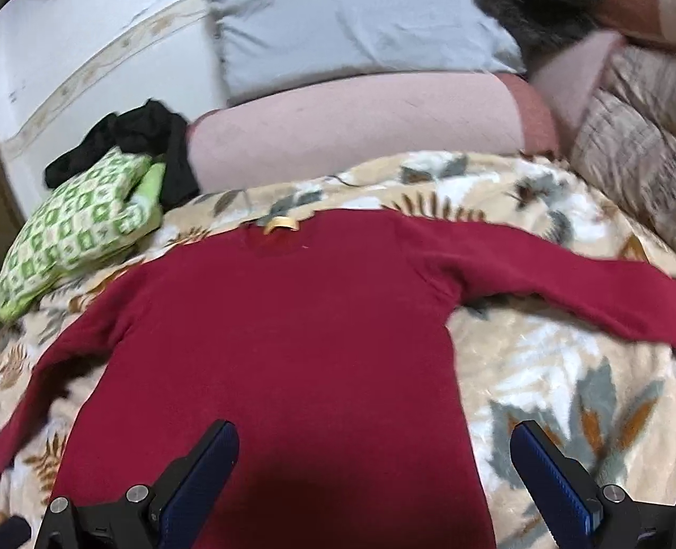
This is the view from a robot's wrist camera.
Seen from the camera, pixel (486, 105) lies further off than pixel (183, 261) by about 3.1 inches.
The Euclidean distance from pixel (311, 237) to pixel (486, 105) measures 16.2 inches.
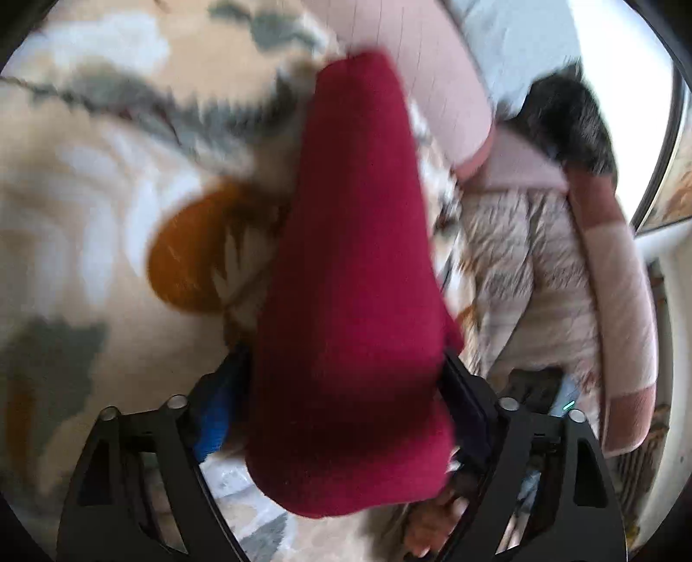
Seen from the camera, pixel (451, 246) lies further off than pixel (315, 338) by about 11.6 inches.
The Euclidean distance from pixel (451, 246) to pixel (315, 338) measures 13.8 inches.
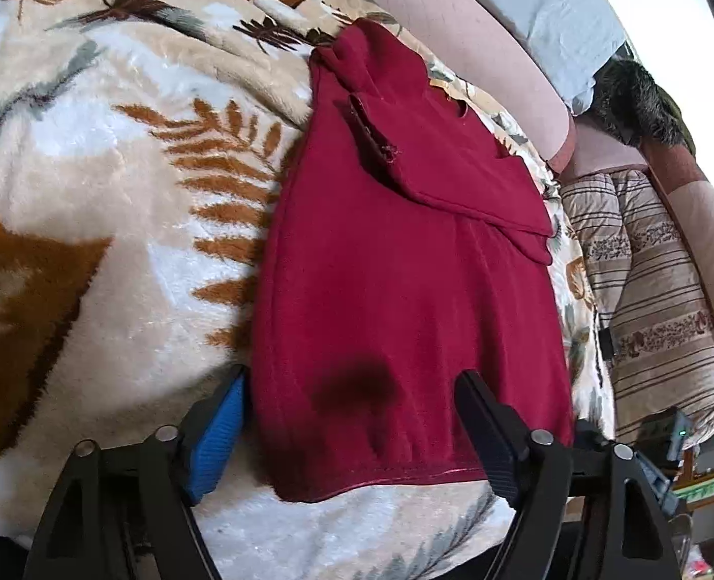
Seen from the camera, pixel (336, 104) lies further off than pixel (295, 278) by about 3.3 inches.
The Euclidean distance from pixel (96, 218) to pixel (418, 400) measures 6.6 inches.
